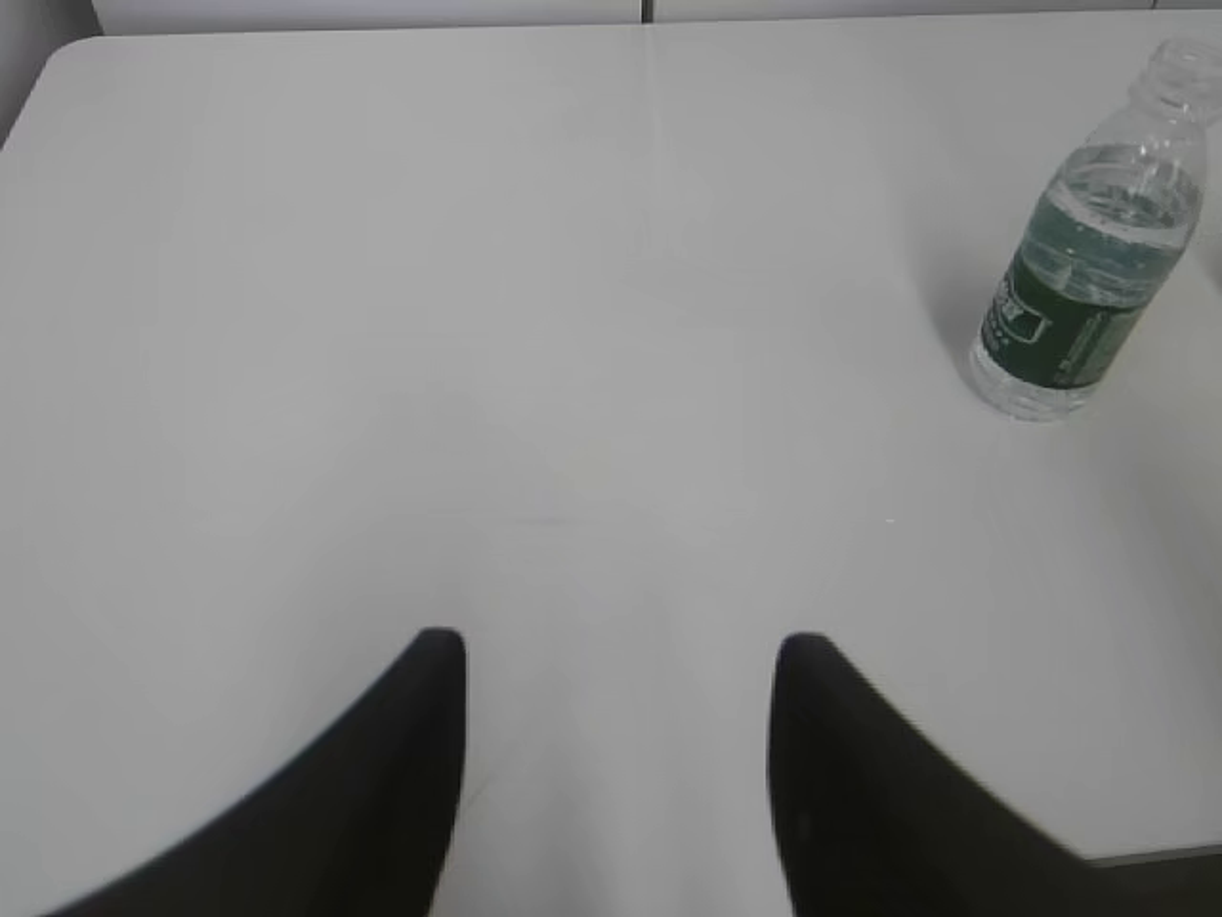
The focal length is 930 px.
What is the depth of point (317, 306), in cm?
50.0
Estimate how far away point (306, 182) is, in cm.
57.0
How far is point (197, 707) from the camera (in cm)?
35.9
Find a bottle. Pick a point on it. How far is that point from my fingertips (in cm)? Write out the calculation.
Where the fingertips would meet: pixel (634, 685), depth ≈ 12.0 cm
Bottle: pixel (1091, 251), depth ≈ 37.8 cm
Forward = object depth - fingertip depth = 37.8 - 12.0 = 25.8 cm
Right of the fingertips ≈ 18.8 cm
Down from the fingertips ≈ -10.5 cm
Total distance = √(forward² + right² + down²) = √(25.8² + 18.8² + (-10.5)²) = 33.6 cm
